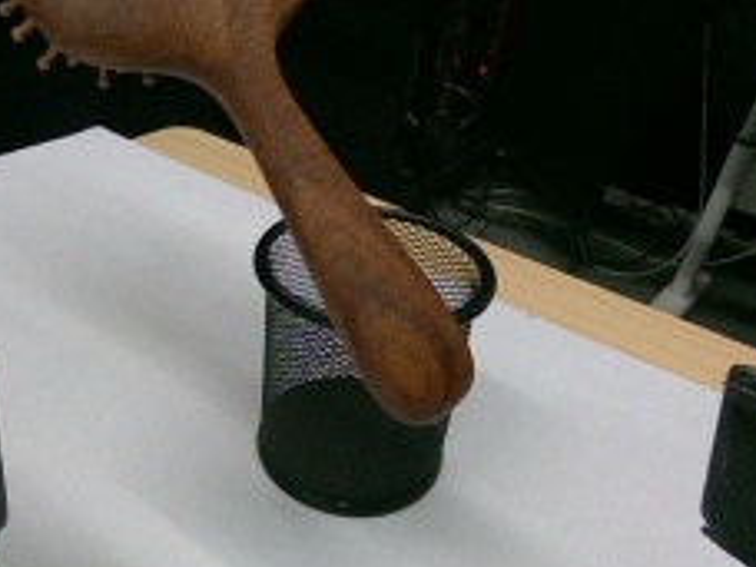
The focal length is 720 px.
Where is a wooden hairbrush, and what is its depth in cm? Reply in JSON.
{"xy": [154, 8], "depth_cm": 17.1}
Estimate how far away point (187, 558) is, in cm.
27.4
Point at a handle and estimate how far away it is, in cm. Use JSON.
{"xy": [399, 329], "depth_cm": 17.3}
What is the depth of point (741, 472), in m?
0.080
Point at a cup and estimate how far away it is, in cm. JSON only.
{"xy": [353, 462], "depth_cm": 28.2}
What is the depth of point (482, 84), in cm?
193.8
